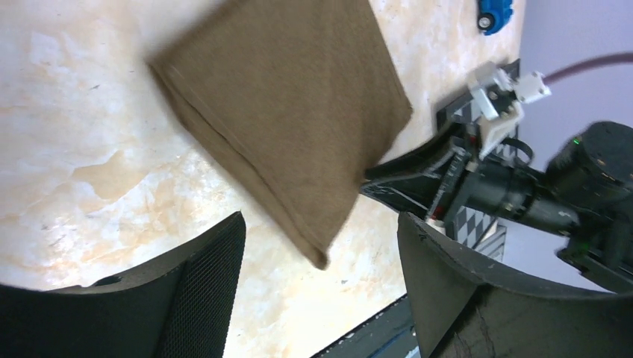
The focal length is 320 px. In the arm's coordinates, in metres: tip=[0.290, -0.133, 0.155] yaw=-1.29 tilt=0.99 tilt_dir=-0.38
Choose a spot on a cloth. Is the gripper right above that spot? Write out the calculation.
Cloth: at (278, 77)
Where the gripper would land: (197, 183)
Offset right in the image: about 0.072 m
Offset up in the image: about 0.086 m
Image right, in the arm's axes = (cos(yaw), sin(yaw)) = (cos(-1.29), sin(-1.29)) = (0.277, -0.961)
Image up, in the arm's axes = (-sin(yaw), cos(yaw)) = (0.961, 0.277)
Move = offset right * image right + offset up * image up = 0.072 * (0.277, -0.961) + 0.086 * (0.961, 0.277) = (0.103, -0.045) m
Goal = tip + move = (0.290, -0.133) + (0.103, -0.045) = (0.393, -0.178) m
Distance to move = sqrt(0.103^2 + (-0.045)^2) = 0.112 m
Lined up (within 0.02 m)? 0.112 >= 0.02, so no
